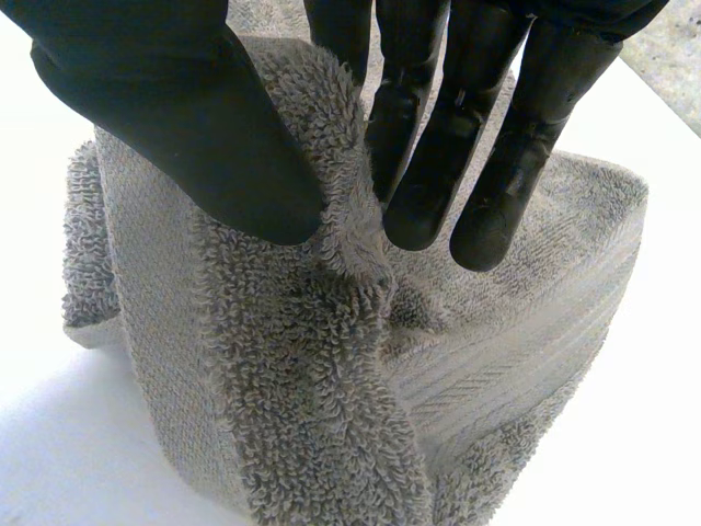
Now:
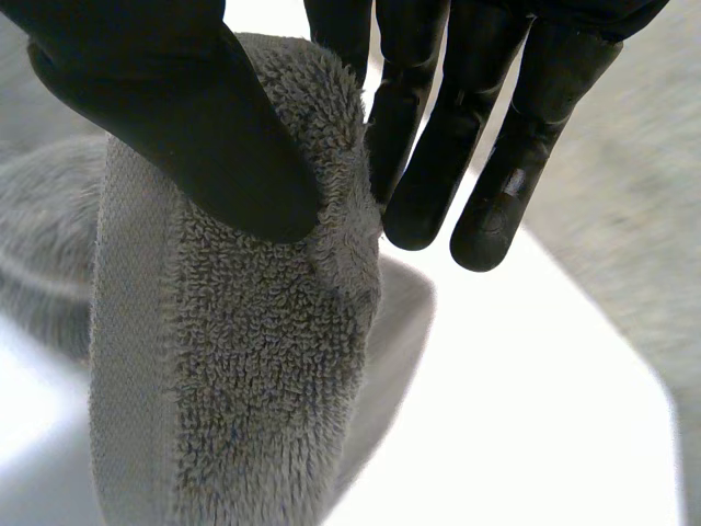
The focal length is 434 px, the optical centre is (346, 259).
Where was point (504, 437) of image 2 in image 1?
[662, 390]
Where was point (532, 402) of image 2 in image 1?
[695, 354]
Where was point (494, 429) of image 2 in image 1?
[650, 379]
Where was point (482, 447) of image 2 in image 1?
[637, 398]
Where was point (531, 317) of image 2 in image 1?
[692, 259]
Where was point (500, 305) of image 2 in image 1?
[653, 243]
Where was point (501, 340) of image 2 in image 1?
[656, 282]
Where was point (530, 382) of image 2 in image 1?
[692, 332]
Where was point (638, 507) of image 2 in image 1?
out of view
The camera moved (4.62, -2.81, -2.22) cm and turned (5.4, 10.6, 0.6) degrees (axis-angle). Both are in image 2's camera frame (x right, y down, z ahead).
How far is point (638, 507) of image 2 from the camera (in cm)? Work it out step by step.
In image 1: out of view, so can't triangulate
Depth ≈ 45.6 cm
